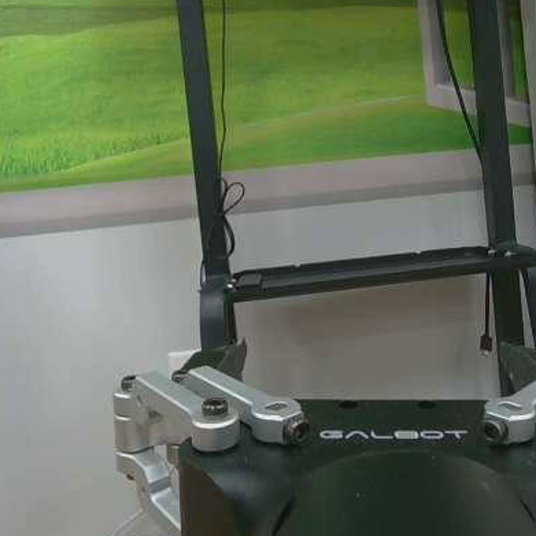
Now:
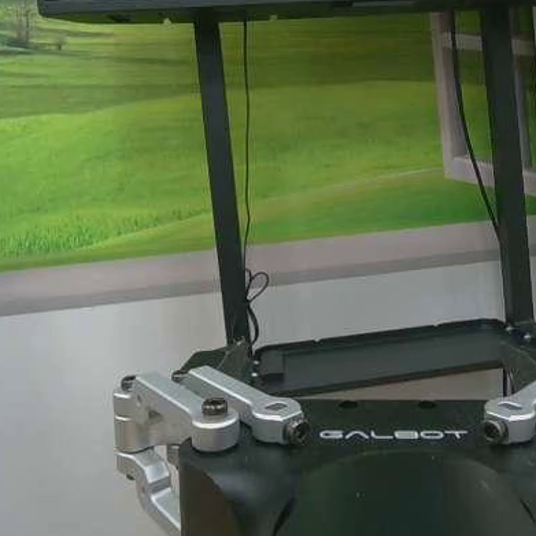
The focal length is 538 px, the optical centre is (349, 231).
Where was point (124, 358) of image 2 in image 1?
[106, 285]
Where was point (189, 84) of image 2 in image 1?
[167, 6]
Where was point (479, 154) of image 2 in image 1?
[461, 80]
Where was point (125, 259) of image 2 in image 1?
[103, 184]
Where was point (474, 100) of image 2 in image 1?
[457, 27]
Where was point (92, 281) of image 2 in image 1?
[69, 205]
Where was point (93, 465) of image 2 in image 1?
[70, 393]
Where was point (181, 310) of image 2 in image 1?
[159, 236]
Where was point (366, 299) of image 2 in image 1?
[347, 227]
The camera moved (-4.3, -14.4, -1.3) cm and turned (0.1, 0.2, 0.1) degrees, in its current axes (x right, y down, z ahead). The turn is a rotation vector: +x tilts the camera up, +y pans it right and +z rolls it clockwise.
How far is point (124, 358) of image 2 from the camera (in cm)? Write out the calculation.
In image 1: (106, 285)
Lens distortion: small
Corrected for the turn = (106, 285) rotated by (-0.1, -0.2, -0.1) degrees = (104, 286)
Parallax in y = 286 − 358 = -72 px
Pixels from centre = 286 − 231 = 55 px
Depth = (focal length × move down − pixels from centre × move ahead) / parallax = (538 × (-14.4) − 55 × (-1.3)) / (-72) = (-7747.2 − (-71.5)) / (-72) = -7675.7 / (-72) = 106.6 cm
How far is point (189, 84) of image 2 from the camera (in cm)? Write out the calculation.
In image 1: (167, 6)
Lens distortion: small
Corrected for the turn = (167, 6) rotated by (-0.1, -0.2, -0.1) degrees = (165, 7)
Parallax in y = 7 − 84 = -77 px
Pixels from centre = 7 − 231 = -224 px
Depth = (focal length × move down − pixels from centre × move ahead) / parallax = (538 × (-14.4) − (-224) × (-1.3)) / (-77) = (-7747.2 − 291.2) / (-77) = -8038.4 / (-77) = 104.4 cm
